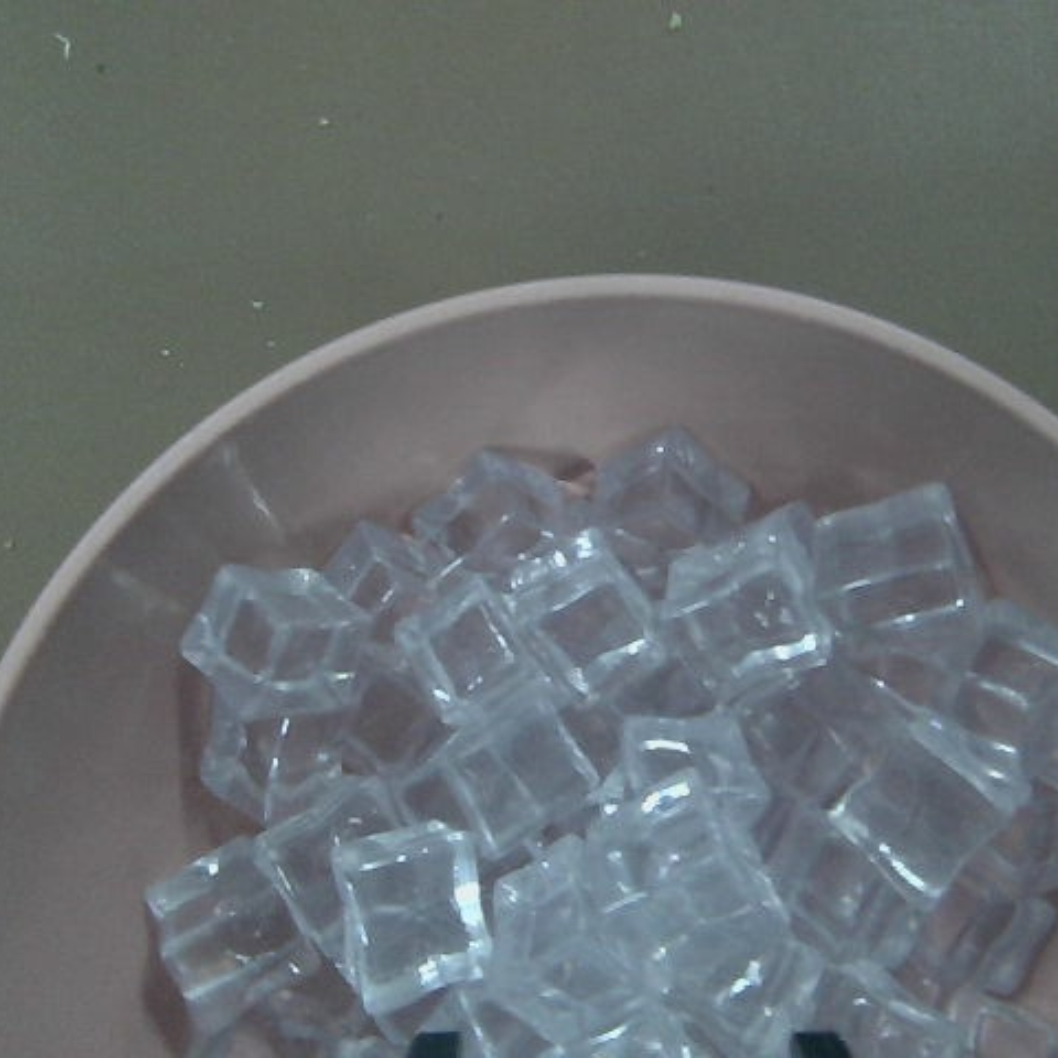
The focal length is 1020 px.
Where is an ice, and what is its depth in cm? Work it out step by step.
Position in the image: (413, 915)
Edge pixels: (397, 830), (425, 993)
Size in pixels = sqrt((425 - 397)**2 + (993 - 830)**2) = 165 px
Actual size ~ 2.6 cm
Depth = focal length * actual size / size in pixels = 1020 * 2.6 / 165 = 16.1 cm
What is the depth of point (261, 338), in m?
0.25
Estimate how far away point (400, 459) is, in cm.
18.4
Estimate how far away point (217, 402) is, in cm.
24.8
